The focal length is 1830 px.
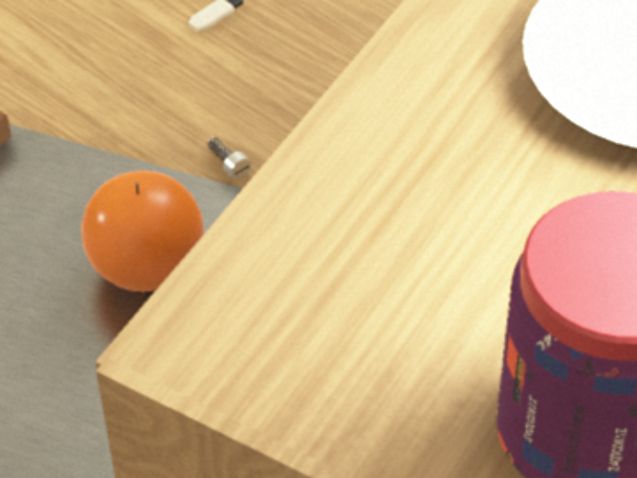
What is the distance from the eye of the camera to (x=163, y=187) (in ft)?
3.956

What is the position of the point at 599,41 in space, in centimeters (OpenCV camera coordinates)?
(14.9, -10.5, 97.5)

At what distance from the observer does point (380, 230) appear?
0.895 m

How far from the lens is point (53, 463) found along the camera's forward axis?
1.151 meters

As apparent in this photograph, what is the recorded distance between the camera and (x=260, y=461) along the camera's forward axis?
2.674ft

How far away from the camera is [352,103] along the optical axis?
0.953 m

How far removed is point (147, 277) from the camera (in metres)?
1.202

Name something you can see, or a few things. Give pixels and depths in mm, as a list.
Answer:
- jar (607, 346): 705 mm
- bolt (230, 159): 1297 mm

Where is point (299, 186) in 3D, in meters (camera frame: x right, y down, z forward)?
(-0.010, -0.026, 0.915)

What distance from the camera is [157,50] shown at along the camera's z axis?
139.7 cm

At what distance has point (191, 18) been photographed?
1.411 m
